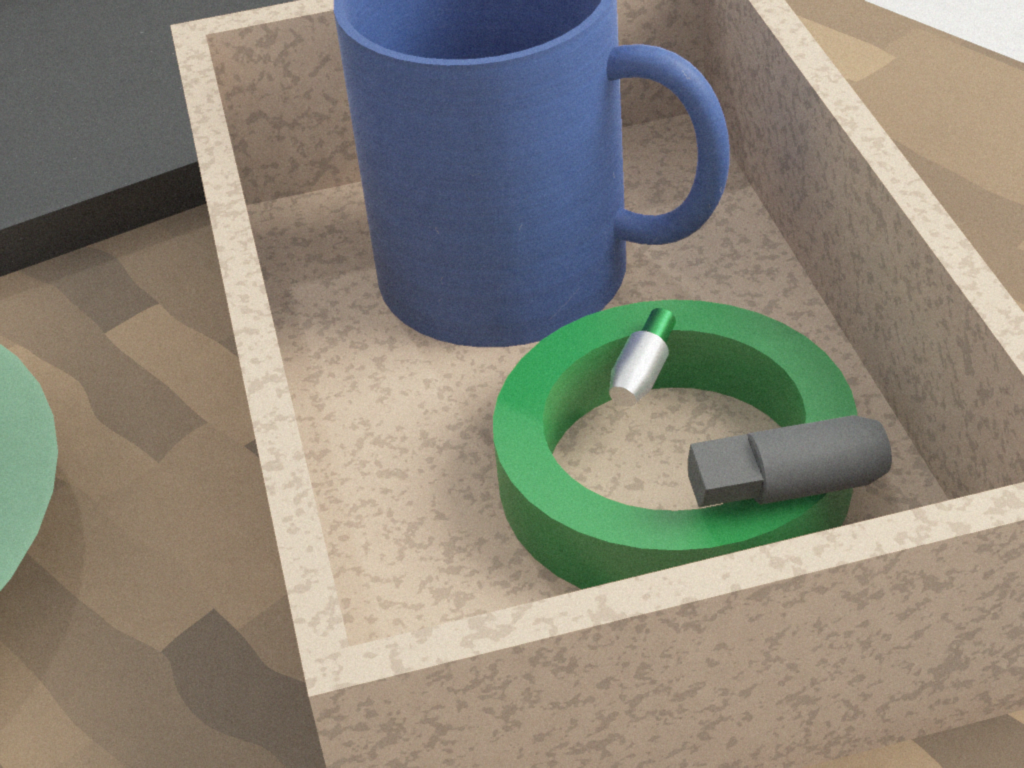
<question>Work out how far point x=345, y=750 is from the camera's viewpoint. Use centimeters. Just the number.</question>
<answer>38.6</answer>
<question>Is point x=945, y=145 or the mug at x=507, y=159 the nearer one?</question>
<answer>mug at x=507, y=159</answer>
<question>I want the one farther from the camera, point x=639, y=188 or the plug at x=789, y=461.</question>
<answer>point x=639, y=188</answer>
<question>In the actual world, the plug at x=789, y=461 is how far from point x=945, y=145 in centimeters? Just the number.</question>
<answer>22.4</answer>
